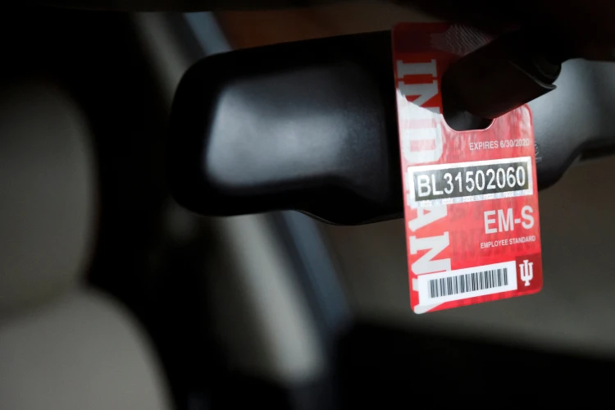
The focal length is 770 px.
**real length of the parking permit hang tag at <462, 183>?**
Approx. 117 millimeters

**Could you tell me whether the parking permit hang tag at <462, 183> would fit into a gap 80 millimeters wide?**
Yep

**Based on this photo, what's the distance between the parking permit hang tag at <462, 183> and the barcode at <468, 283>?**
Approx. 42 millimeters

